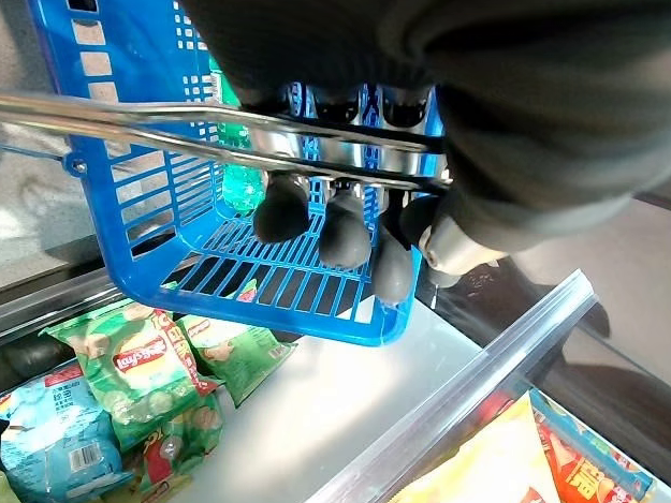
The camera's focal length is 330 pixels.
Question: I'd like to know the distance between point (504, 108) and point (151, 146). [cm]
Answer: approx. 10.6 cm

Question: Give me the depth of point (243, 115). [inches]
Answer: approx. 4.2 in

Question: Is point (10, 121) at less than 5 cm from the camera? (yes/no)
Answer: no

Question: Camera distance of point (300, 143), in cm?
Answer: approx. 11.6 cm

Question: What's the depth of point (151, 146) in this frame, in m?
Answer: approx. 0.115 m

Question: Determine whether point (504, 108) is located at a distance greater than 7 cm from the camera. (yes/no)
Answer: no

